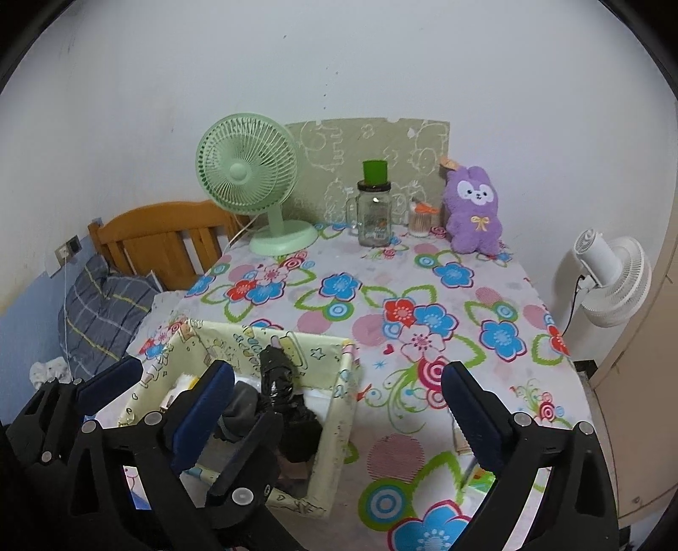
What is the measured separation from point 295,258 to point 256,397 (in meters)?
0.383

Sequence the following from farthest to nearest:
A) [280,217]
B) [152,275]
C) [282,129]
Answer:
[152,275], [280,217], [282,129]

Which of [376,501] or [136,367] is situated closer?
[136,367]

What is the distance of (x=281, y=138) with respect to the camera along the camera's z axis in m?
0.402

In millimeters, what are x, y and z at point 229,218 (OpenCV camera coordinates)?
(-314, -211, 702)

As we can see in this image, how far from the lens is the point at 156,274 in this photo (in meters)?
0.908

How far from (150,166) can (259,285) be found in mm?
667

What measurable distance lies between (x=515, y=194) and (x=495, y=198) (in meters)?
0.130

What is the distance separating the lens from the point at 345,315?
1.315ft

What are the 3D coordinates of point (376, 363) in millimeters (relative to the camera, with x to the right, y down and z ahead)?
(51, 93, 323)

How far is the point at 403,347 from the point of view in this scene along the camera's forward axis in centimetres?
33.9

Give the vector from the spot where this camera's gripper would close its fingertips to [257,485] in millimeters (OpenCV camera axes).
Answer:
(-28, 30, -61)

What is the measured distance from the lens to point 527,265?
654 millimetres

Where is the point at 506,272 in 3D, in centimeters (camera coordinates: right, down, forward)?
(35.1, -3.7, 45.8)

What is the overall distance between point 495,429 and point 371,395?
9.24 inches

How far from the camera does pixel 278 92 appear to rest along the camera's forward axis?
19.80 inches

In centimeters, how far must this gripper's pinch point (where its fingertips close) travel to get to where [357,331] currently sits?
24.6

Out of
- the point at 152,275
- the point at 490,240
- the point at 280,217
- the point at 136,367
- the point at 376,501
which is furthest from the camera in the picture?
the point at 152,275

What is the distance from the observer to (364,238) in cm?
55.8

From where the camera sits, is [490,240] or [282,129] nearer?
[282,129]

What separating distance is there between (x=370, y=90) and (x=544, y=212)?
57.4 centimetres

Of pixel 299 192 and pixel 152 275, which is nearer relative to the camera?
pixel 299 192

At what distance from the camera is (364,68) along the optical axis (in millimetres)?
443

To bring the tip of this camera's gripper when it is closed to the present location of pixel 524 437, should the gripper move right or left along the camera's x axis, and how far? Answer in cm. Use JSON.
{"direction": "right", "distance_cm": 5.6}

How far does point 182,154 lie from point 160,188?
0.553 ft

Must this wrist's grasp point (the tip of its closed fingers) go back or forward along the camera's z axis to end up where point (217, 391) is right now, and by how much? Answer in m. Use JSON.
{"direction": "back", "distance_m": 0.036}

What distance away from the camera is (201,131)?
1.901 feet
